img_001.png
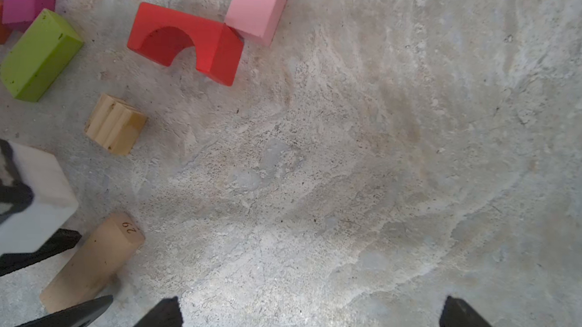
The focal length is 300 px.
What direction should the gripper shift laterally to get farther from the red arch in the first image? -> right
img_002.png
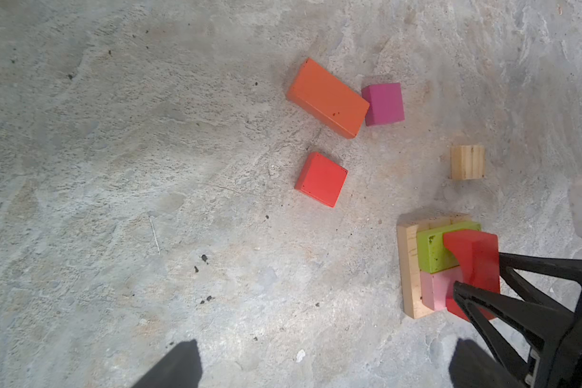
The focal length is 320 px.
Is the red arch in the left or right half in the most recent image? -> right
